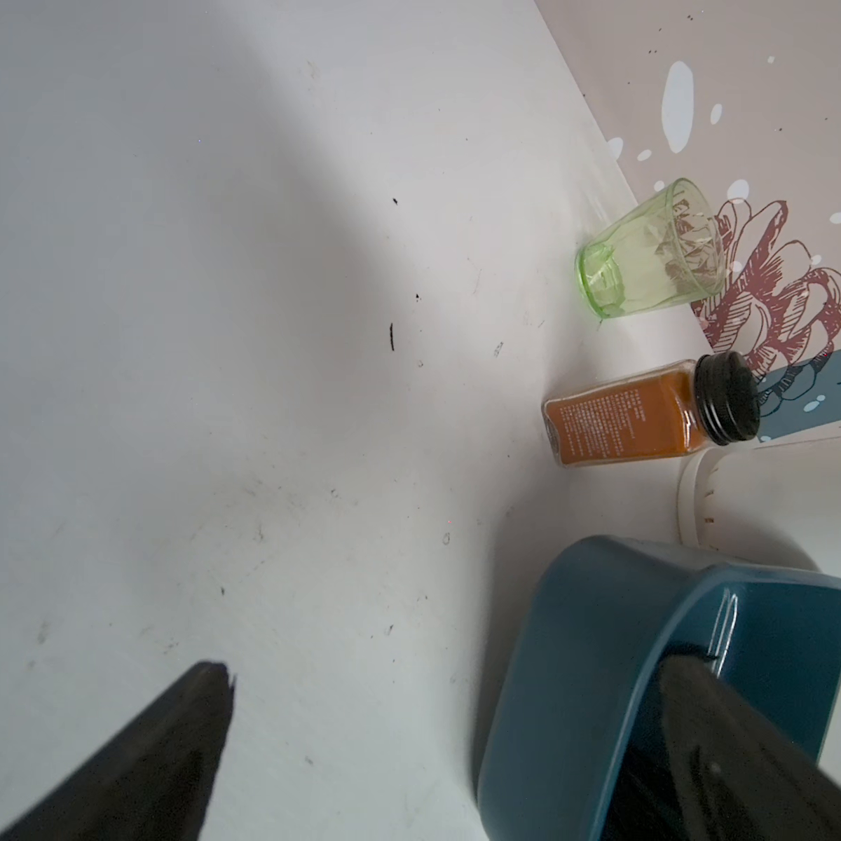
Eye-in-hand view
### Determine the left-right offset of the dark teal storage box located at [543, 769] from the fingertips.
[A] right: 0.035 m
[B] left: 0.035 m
A

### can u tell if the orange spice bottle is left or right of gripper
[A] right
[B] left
A

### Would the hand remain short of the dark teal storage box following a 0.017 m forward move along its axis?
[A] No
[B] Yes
B

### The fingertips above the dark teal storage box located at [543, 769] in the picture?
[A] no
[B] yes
B

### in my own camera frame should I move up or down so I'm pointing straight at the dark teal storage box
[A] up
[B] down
B

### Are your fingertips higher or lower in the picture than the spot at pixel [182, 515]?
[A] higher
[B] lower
B

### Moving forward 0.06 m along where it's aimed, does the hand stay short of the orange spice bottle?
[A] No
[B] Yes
B

